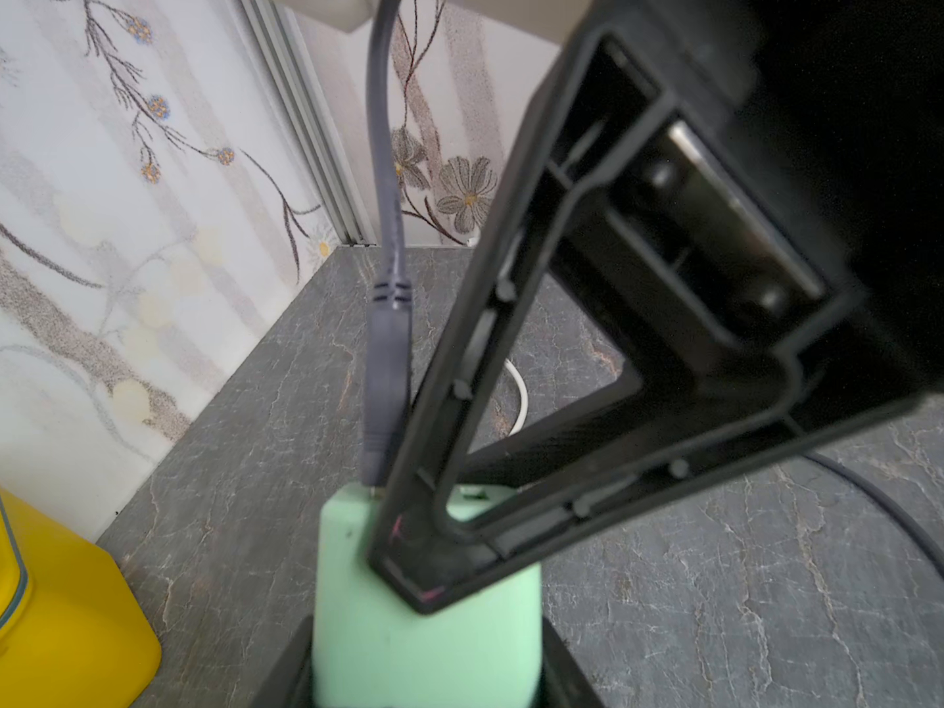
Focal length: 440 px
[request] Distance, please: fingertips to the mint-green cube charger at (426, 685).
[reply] 2.2 centimeters
